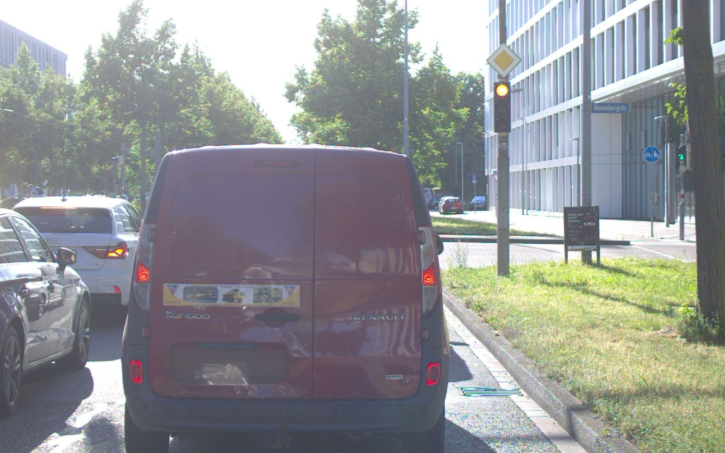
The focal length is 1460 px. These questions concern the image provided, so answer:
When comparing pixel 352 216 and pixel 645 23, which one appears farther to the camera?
pixel 645 23

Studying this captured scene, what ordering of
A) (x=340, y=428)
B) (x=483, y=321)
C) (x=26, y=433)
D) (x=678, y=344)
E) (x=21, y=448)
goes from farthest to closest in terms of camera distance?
(x=483, y=321)
(x=678, y=344)
(x=26, y=433)
(x=21, y=448)
(x=340, y=428)

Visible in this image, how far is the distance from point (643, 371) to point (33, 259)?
185 inches

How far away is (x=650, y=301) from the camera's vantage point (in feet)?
61.5

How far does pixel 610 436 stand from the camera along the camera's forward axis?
340 inches

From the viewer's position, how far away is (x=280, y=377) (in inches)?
298

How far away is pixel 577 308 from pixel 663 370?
5748 millimetres

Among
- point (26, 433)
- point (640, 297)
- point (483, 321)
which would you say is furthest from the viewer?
point (640, 297)

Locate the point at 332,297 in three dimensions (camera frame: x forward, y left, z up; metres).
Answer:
(7.47, 0.15, -0.36)

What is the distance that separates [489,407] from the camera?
10835 mm

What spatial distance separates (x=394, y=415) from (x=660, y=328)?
8319 millimetres

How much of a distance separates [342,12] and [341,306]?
6259 cm

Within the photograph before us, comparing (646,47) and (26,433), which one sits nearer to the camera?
(26,433)

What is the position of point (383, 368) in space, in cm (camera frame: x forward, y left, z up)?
(752, -11, -73)

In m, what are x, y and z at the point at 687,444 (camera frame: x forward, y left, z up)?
(8.04, -1.79, -1.19)

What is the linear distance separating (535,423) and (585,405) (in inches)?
14.6

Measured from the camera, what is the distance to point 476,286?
69.6ft

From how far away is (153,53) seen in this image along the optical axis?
222 feet

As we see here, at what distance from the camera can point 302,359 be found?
24.4ft

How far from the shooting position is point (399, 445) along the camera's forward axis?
26.9ft

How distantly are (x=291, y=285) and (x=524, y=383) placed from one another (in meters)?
5.06

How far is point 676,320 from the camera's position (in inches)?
642

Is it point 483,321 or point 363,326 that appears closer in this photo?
point 363,326
